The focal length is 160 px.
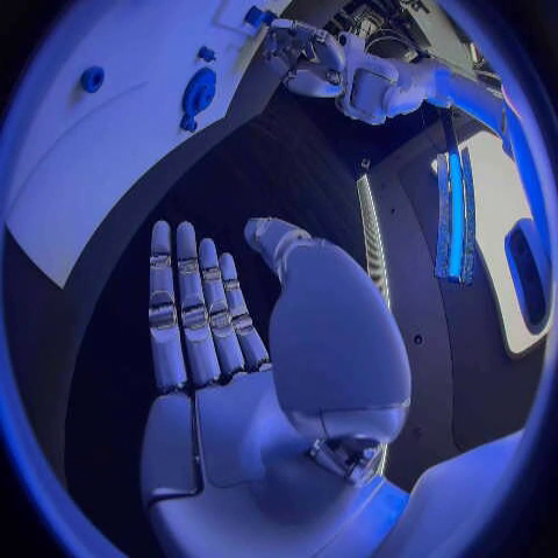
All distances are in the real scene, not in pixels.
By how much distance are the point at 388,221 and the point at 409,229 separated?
1.281 ft

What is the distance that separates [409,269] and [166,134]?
2.094 m

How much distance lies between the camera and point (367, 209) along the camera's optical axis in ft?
7.581

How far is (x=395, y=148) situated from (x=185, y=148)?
11.365ft

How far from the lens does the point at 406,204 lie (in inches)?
64.24

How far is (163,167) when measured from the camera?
0.214 m

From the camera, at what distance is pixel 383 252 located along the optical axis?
181.6 cm

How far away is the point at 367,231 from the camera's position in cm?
218.4

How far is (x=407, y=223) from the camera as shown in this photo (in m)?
1.562

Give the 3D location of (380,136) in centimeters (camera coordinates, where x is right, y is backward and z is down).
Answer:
(191.3, -201.0, -206.4)

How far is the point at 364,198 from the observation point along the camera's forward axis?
2.474m

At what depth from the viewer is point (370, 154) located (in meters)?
2.308

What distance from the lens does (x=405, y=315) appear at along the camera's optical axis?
129.4 centimetres

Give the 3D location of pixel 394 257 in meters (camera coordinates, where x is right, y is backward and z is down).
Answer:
(1.501, -1.627, -0.207)

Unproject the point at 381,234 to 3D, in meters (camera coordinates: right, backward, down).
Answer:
(1.535, -1.918, -0.507)

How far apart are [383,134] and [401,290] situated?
2.320 meters
